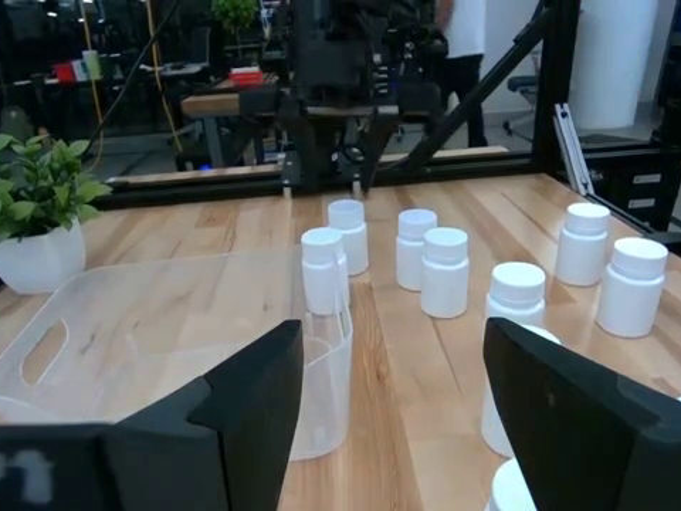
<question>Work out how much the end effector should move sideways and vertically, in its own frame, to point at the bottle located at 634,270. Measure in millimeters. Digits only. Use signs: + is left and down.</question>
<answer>-194, 67</answer>
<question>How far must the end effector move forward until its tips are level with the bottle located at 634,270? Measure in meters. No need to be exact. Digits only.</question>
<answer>0.22</answer>
